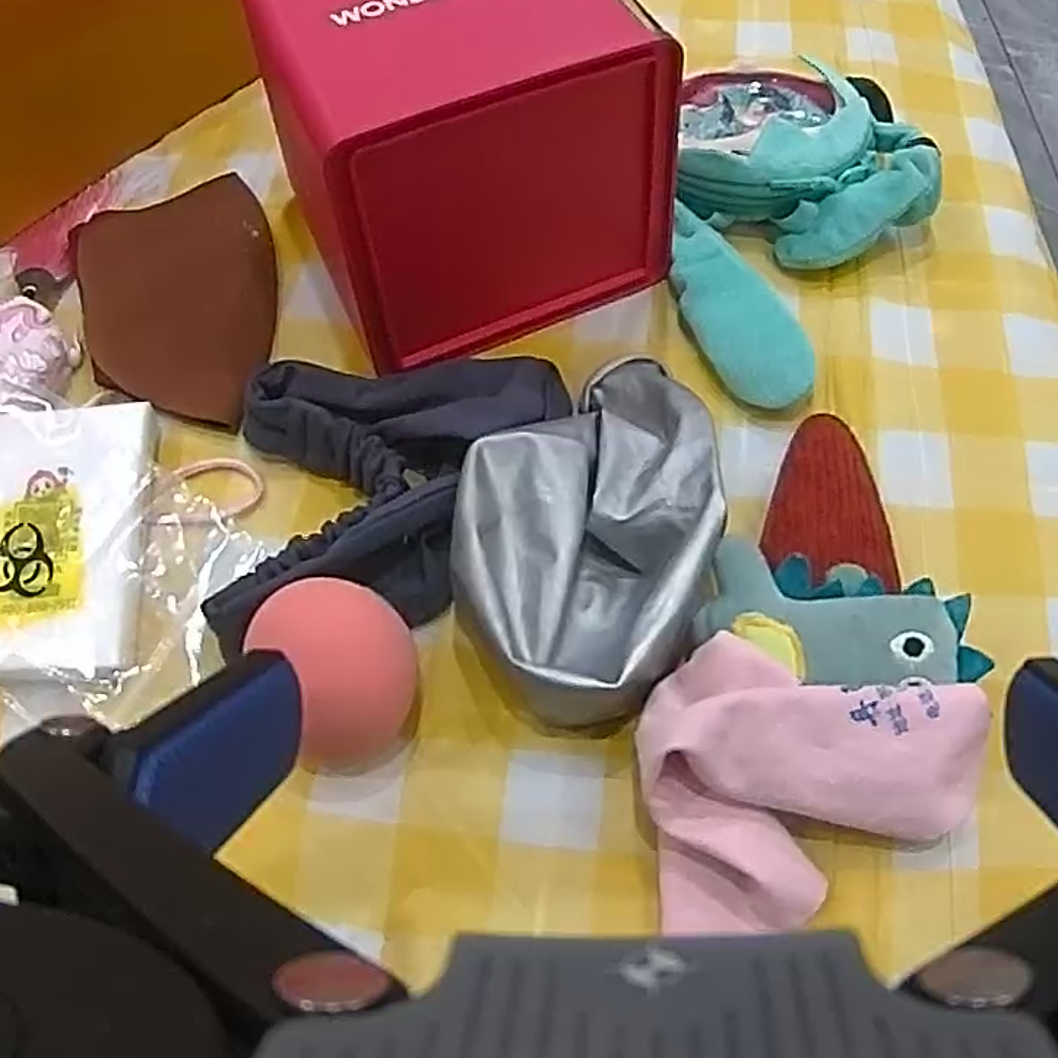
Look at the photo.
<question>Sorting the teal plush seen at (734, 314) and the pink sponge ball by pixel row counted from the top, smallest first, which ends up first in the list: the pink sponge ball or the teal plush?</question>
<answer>the teal plush</answer>
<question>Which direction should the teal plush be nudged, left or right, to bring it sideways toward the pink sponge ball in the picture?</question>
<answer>left</answer>
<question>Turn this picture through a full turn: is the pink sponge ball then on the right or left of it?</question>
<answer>left</answer>
